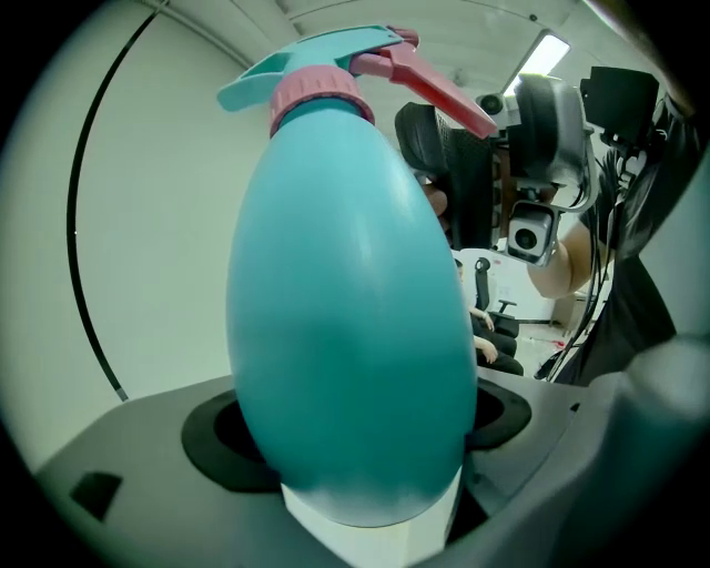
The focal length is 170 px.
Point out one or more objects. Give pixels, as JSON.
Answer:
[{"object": "teal egg-shaped spray bottle", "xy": [345, 323]}]

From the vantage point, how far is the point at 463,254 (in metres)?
2.257
